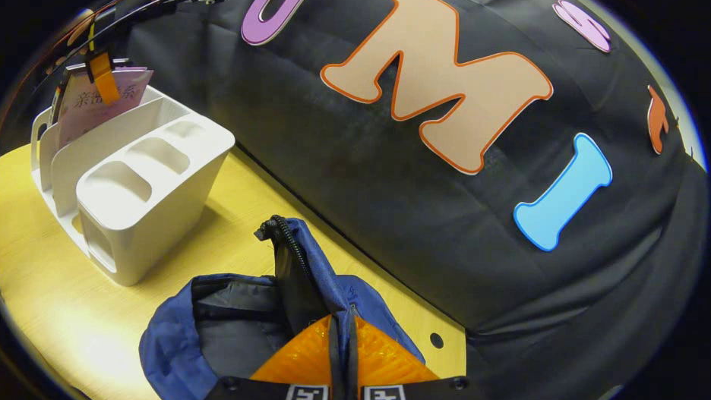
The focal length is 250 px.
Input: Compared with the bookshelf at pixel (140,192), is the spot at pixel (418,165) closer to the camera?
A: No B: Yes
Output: A
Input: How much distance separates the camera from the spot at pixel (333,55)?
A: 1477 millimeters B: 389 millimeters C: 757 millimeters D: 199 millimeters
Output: B
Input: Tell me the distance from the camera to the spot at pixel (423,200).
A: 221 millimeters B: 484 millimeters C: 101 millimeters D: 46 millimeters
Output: B
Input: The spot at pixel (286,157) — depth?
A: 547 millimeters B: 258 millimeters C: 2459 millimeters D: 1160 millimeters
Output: A
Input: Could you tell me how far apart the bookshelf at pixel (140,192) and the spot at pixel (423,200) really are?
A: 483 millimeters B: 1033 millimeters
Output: A
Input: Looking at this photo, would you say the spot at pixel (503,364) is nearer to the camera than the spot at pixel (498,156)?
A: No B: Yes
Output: A
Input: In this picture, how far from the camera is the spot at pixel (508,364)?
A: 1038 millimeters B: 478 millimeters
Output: B
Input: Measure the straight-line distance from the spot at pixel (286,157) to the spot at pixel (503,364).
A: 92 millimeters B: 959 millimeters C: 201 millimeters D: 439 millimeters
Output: B
